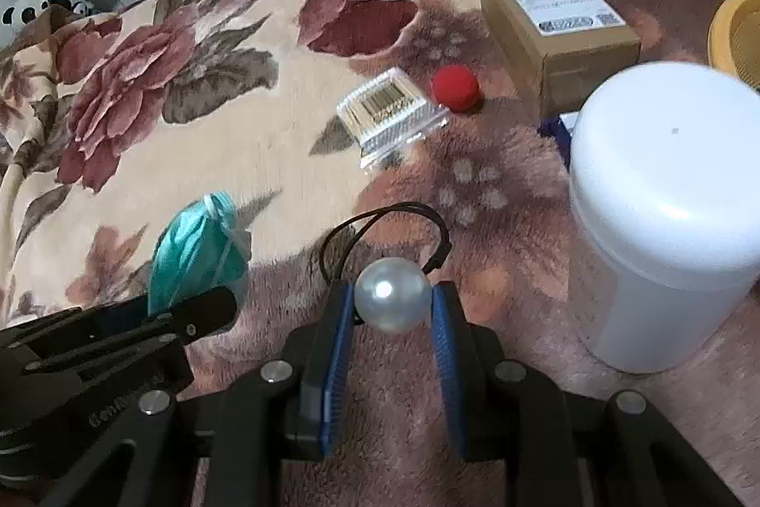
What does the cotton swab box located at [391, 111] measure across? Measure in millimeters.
70 mm
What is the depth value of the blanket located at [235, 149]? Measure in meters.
0.416 m
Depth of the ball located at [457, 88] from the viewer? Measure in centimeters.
31.7 cm
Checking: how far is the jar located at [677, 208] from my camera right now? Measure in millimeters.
102 mm
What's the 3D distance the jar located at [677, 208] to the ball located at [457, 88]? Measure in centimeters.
23.7 cm
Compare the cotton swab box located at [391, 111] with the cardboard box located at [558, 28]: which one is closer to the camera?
the cardboard box
